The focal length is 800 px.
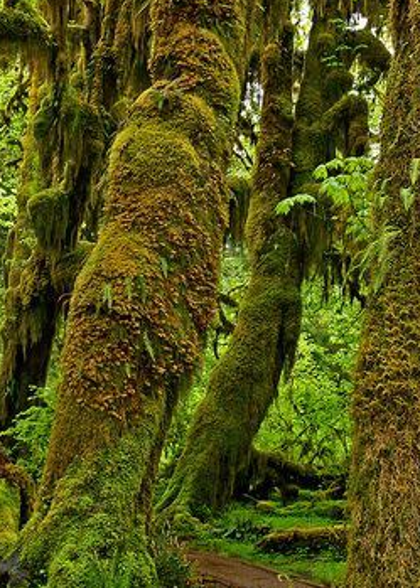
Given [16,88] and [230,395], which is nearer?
[230,395]

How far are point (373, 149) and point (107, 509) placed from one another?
37.2ft

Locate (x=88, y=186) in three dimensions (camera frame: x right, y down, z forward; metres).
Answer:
(-2.41, -2.13, 15.77)

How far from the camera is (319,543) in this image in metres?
11.5

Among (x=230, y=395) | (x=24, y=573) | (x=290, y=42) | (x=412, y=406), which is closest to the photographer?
(x=412, y=406)

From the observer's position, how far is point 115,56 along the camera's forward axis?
16469 mm

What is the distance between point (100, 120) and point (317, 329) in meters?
9.50

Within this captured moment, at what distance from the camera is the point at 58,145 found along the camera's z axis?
15.6m

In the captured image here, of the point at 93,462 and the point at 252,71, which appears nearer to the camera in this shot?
the point at 93,462

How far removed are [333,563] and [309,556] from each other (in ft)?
2.34

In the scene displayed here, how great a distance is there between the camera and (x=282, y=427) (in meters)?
19.5

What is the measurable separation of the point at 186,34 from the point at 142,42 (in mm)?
3711

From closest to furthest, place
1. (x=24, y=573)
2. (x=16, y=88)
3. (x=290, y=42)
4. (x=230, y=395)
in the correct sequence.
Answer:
(x=24, y=573)
(x=230, y=395)
(x=290, y=42)
(x=16, y=88)

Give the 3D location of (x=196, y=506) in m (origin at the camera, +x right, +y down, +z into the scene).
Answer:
(-0.23, 3.62, 13.44)

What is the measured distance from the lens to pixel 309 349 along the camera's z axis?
780 inches

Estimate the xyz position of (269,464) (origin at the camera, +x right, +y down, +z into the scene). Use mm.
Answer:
(1189, 3449, 16077)

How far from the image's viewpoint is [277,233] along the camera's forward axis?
15218mm

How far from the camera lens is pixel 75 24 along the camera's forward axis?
17634 mm

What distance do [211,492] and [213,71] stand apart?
7.72 meters

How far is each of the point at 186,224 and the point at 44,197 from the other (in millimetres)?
8201

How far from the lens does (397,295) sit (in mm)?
4555

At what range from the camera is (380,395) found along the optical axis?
4.39 meters

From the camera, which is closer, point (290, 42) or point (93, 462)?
point (93, 462)
